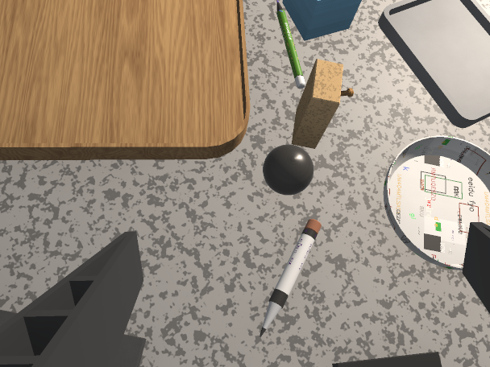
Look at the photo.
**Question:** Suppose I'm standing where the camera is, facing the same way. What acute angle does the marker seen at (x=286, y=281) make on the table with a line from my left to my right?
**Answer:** 62 degrees.

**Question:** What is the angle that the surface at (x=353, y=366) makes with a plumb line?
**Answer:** 90 degrees.

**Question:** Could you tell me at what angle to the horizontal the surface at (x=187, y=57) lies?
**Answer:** 0 degrees.

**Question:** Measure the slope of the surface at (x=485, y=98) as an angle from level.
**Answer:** 0 degrees.

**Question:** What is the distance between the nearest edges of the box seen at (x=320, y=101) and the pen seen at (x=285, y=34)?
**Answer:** 0.022 m.

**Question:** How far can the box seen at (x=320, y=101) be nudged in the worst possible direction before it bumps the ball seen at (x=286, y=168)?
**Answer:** 0.014 m.

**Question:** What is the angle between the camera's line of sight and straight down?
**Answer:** 23 degrees.

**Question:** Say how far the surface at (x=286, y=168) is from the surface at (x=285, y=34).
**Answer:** 0.157 m.

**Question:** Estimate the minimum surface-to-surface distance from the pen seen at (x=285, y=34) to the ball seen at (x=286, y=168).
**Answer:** 0.072 m.

